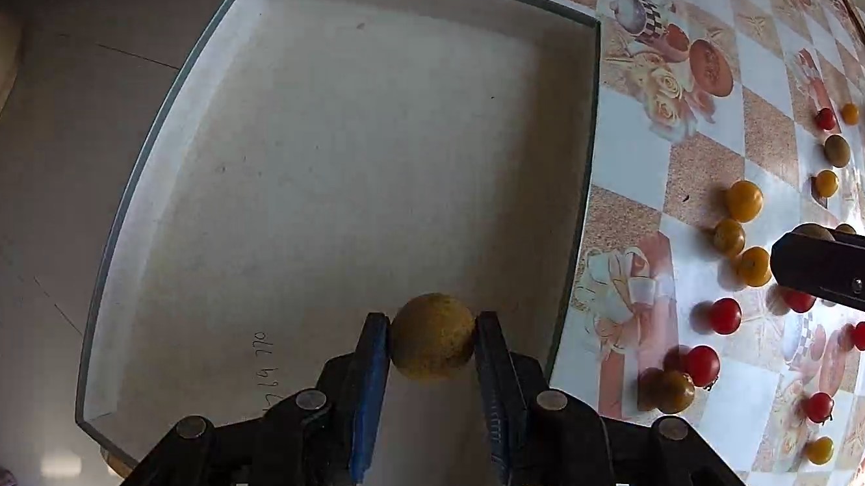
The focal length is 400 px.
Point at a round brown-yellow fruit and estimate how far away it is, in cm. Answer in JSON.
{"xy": [433, 334], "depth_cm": 10.8}
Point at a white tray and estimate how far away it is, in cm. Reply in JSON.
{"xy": [325, 141], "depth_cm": 19.9}
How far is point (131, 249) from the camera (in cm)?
16.3
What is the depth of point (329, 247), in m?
0.186
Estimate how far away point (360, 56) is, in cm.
21.4
